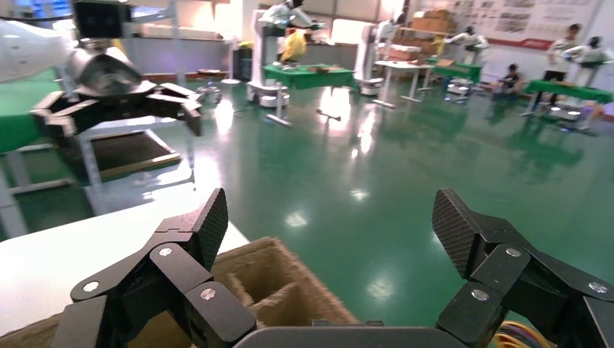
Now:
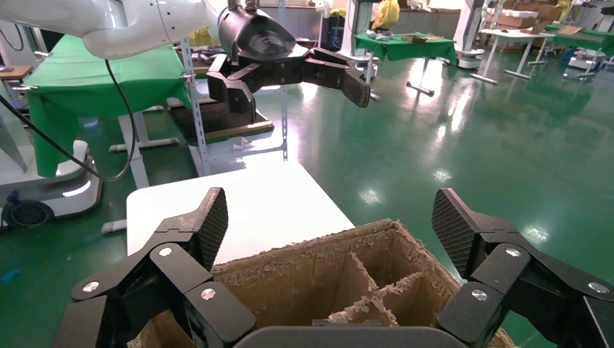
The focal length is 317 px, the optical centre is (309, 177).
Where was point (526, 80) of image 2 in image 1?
[418, 104]
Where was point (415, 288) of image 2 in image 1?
[291, 298]
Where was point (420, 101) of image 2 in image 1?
[330, 126]
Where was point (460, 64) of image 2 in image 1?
[363, 92]
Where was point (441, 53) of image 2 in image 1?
[343, 82]
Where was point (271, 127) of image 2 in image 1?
[177, 159]
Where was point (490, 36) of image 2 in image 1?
[384, 67]
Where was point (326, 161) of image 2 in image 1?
[242, 189]
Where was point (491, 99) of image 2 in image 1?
[392, 121]
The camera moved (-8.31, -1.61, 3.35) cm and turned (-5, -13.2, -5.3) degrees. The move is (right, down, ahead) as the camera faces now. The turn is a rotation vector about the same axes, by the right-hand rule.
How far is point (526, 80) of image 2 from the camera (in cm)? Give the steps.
In image 1: (418, 104)
Lens distortion: small
With the camera's turn undone = (418, 104) rotated by (5, 13.2, 5.3) degrees = (522, 79)
Shift in x = 522 − 526 = -4 px, too small to triangulate
Depth by eye ≈ 506.9 cm
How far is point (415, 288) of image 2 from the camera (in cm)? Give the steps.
In image 1: (291, 298)
Lens distortion: small
With the camera's turn undone = (291, 298) rotated by (5, 13.2, 5.3) degrees = (354, 269)
Shift in x = 354 − 415 = -61 px
Pixels from centre = 354 − 309 = 45 px
Depth = (focal length × move right − pixels from centre × move ahead) ÷ shift = (317 × (-8.31) − 45 × 3.35) ÷ (-61) = (-2634.27 − 150.75) ÷ (-61) = -2785.02 ÷ (-61) = 45.7 cm
